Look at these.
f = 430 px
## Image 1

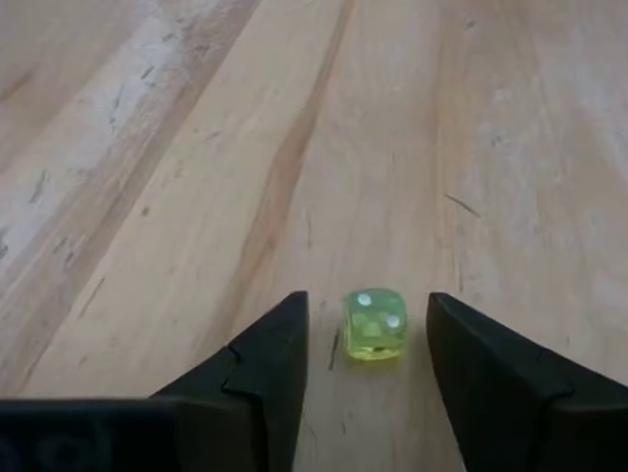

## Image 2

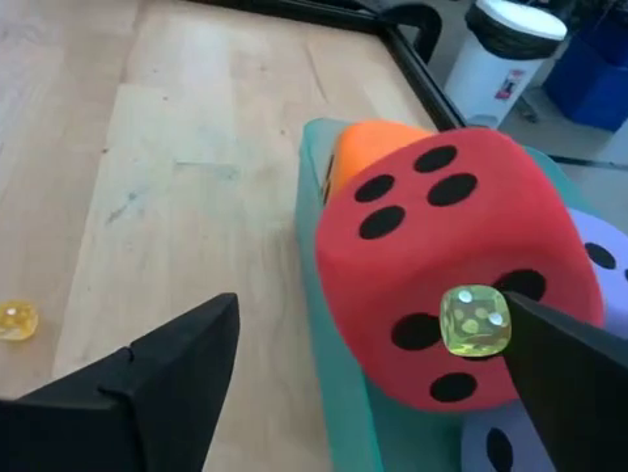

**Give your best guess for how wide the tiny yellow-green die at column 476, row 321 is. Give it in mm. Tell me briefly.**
The tiny yellow-green die at column 476, row 321 has a width of 16mm.

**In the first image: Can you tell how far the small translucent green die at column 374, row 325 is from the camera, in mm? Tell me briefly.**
The small translucent green die at column 374, row 325 appears at a camera distance of 101mm.

